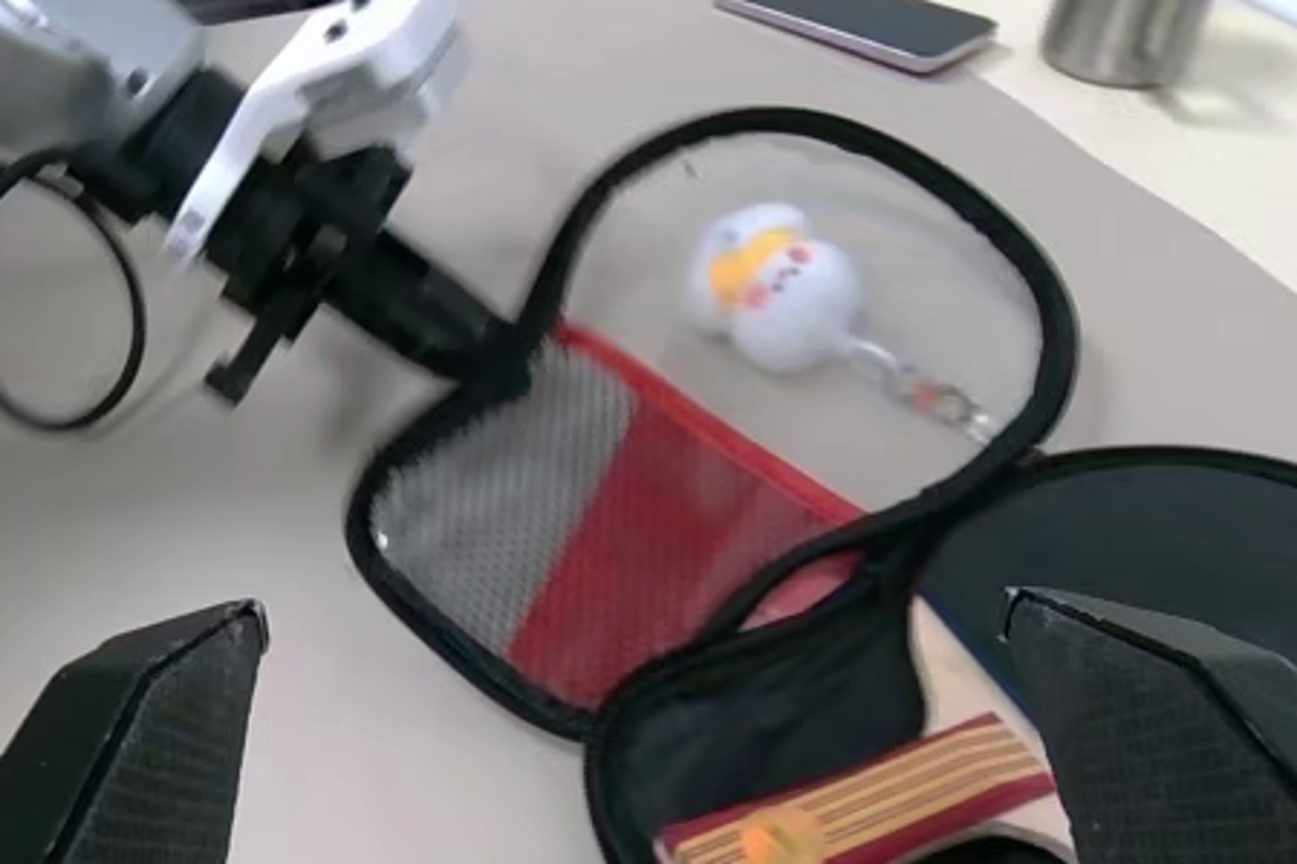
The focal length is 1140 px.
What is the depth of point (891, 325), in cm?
40.9
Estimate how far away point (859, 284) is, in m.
0.425
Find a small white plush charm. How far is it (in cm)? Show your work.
Location: (772, 290)
Edge pixels: (706, 239), (854, 340)
Apparent size = √((854 − 706)² + (340 − 239)²) = 179 px
Physical size ≈ 6.3 cm
Depth = focal length × physical size ÷ apparent size = 1140 × 6.3 ÷ 179 = 40.1 cm
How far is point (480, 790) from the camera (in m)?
0.289
